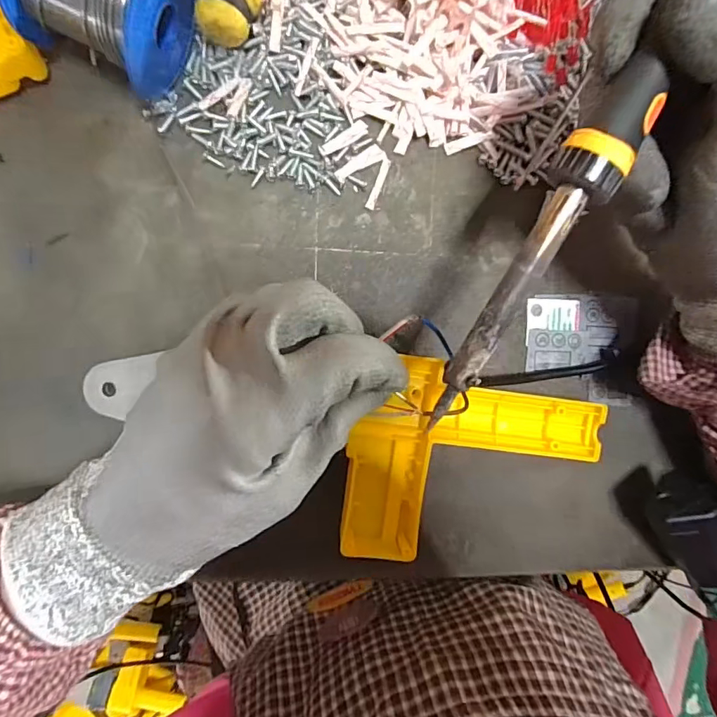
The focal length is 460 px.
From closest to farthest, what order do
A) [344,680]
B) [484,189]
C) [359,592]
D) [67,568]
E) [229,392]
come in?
1. [229,392]
2. [67,568]
3. [344,680]
4. [484,189]
5. [359,592]

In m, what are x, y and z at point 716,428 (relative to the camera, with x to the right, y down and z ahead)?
(0.190, 0.037, 0.246)

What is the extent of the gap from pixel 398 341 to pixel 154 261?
148 mm

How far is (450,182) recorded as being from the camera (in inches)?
10.85

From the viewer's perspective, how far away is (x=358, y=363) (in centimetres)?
15.8

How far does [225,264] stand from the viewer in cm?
26.8

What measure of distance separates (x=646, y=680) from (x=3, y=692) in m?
0.42

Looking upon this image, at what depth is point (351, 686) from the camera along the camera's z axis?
240 mm

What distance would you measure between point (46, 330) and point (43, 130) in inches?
4.27

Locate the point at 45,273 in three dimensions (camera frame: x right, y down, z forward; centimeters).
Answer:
(-17.3, -4.7, 25.5)

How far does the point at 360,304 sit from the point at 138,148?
0.492 feet

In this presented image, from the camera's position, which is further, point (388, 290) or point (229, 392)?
point (388, 290)

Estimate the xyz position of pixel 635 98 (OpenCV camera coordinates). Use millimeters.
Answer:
(95, -89, 159)

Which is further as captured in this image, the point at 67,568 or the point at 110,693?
the point at 110,693

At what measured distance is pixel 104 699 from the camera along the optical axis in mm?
909

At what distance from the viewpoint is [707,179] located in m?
0.16

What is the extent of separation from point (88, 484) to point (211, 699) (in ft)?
0.76

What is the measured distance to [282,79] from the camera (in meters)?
0.26

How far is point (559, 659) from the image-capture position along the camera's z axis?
23.7 cm

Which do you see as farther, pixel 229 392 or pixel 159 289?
pixel 159 289

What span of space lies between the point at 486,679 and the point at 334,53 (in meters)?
0.33

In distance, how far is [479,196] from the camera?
27.7cm

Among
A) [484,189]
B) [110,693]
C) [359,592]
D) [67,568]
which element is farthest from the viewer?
[110,693]
